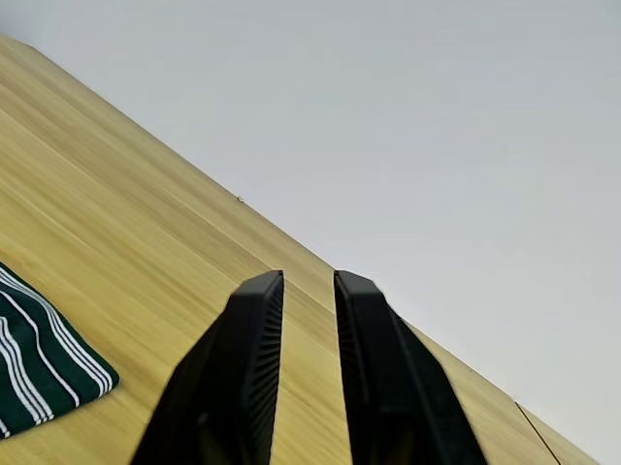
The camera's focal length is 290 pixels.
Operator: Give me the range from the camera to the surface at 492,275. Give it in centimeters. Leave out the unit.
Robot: 60.7
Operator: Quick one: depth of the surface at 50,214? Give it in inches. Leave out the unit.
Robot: 12.6
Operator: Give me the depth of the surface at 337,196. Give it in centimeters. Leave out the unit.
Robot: 62.8
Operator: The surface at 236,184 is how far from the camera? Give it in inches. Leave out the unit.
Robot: 26.6
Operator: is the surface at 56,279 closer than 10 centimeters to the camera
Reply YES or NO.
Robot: NO
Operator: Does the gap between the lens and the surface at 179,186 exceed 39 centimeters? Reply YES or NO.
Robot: YES
